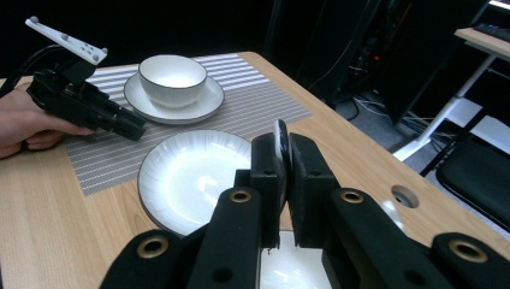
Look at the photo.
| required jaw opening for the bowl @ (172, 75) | 10.8 centimeters |
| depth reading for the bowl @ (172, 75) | 49.8 centimeters |
